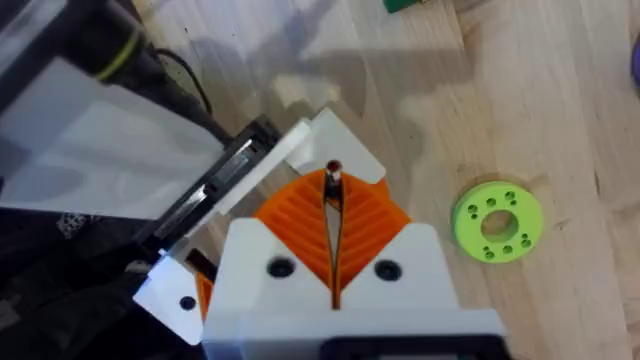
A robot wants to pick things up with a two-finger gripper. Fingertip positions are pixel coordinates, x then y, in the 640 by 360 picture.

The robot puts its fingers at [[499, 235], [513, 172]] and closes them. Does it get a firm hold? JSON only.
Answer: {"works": false, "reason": "finger_hits_object"}

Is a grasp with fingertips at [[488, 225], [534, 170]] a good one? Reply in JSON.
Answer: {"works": true}

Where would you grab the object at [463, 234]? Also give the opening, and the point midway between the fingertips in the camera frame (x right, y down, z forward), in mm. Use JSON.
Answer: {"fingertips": [[496, 216], [536, 185]], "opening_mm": 50, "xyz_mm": [200, 28, 382]}

